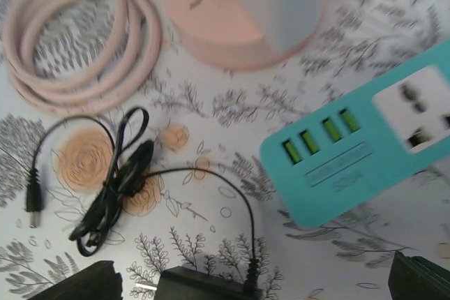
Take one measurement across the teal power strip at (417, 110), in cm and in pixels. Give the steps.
Actual size ≈ 4.8 cm
Opposite edges: (395, 68), (443, 157)
Size in pixels = √((443 − 395)² + (157 − 68)²) = 101 px
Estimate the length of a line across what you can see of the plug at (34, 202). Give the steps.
Actual size ≈ 3.6 cm
Opposite edges: (34, 168), (34, 227)
Size in pixels = 227 − 168 = 59 px
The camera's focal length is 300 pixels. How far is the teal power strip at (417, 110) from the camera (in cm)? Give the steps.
Distance = focal length × actual size / size in pixels = 300 × 4.8 / 101 = 14.3 cm
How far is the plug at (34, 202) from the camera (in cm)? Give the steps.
Distance = focal length × actual size / size in pixels = 300 × 3.6 / 59 = 18.3 cm
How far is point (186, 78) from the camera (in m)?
0.191
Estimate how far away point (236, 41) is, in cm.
16.1
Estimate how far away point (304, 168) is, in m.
0.139
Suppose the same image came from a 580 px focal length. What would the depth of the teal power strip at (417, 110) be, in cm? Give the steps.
Distance = focal length × actual size / size in pixels = 580 × 4.8 / 101 = 27.6 cm
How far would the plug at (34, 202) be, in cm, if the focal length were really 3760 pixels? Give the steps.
Distance = focal length × actual size / size in pixels = 3760 × 3.6 / 59 = 229.4 cm
